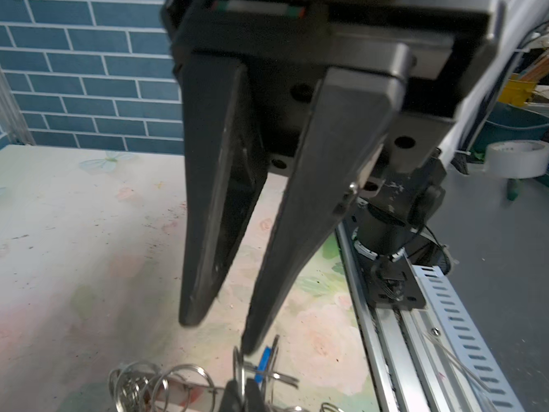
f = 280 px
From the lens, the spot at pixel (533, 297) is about 16.0 in away.
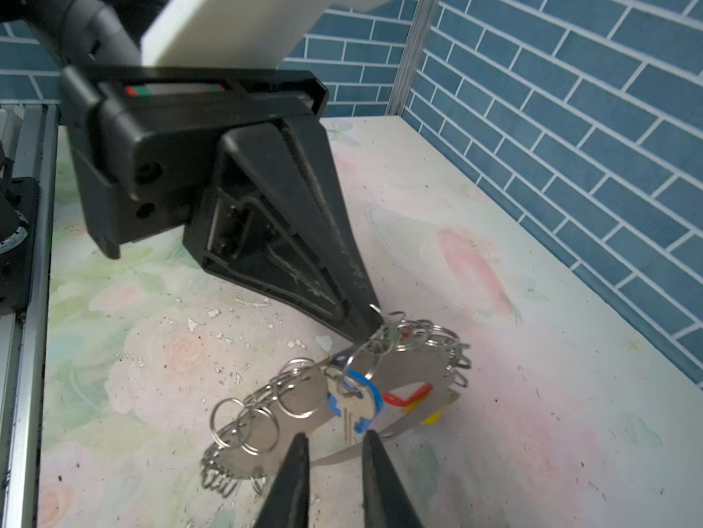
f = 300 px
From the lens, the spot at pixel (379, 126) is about 28.6 in away.
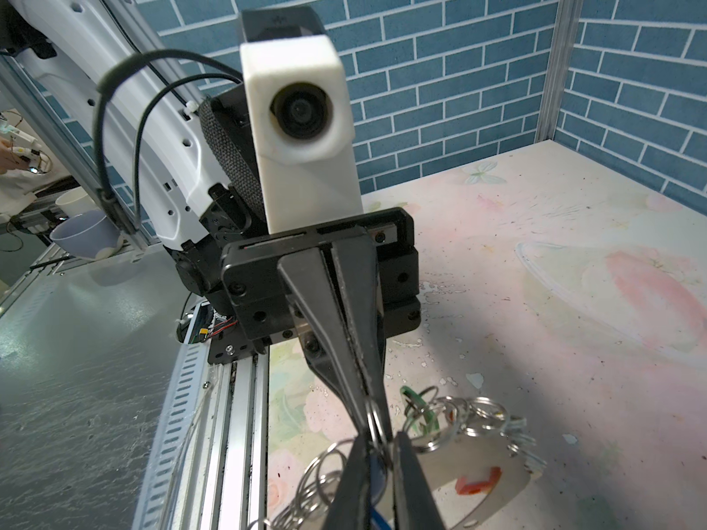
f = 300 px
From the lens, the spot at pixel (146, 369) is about 18.2 in away.
